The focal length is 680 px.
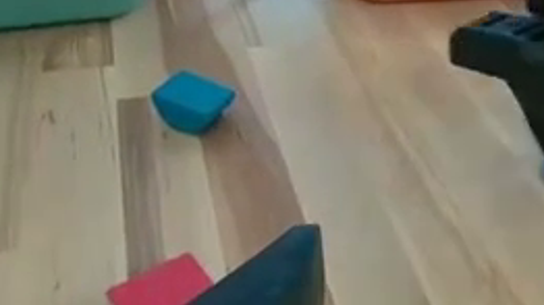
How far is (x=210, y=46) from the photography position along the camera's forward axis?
0.487m

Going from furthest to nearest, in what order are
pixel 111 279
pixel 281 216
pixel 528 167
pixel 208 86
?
1. pixel 208 86
2. pixel 528 167
3. pixel 281 216
4. pixel 111 279

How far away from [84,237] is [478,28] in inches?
8.53

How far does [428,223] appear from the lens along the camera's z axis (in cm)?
34.9

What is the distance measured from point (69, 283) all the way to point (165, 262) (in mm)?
42

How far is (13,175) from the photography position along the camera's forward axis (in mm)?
384

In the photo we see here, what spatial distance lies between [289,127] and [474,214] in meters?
0.124

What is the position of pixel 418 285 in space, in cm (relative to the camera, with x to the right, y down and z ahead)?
(7.0, 6.4, 31.9)

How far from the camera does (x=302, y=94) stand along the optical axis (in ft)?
1.449

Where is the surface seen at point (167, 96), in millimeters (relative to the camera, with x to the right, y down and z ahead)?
(-58, -32, 402)

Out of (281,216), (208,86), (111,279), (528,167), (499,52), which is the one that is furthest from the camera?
(208,86)

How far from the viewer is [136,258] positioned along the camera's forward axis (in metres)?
0.337

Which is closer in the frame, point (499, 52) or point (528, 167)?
point (499, 52)

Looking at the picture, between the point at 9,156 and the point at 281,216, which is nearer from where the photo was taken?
the point at 281,216

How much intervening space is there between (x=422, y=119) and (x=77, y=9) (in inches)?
9.93

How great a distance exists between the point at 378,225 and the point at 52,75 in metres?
0.236

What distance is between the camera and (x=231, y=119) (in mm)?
420

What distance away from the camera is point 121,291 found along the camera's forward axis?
0.969 ft

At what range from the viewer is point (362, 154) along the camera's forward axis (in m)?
0.394

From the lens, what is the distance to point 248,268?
0.297 feet

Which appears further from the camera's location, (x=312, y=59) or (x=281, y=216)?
(x=312, y=59)

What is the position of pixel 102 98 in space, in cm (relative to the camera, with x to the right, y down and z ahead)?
(-10.1, -3.3, 43.7)
